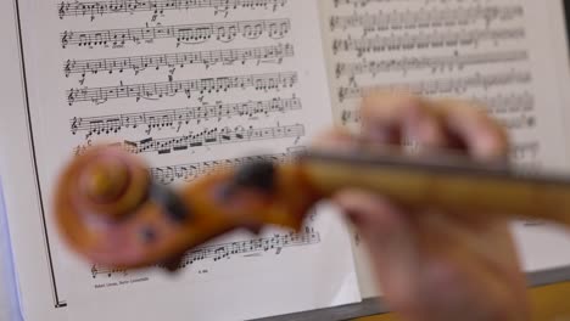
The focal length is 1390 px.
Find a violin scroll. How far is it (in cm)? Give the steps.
Location: (165, 213)
Edges: (57, 213), (318, 198)
Span in pixels = sqrt((318 - 57)^2 + (213 - 198)^2) = 261 px
Real span ≈ 10.5 cm
Distance = focal length * real span / span in pixels = 1390 * 10.5 / 261 = 55.9 cm
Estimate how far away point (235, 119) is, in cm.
83.4
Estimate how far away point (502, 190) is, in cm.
53.9
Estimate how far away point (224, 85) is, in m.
0.835
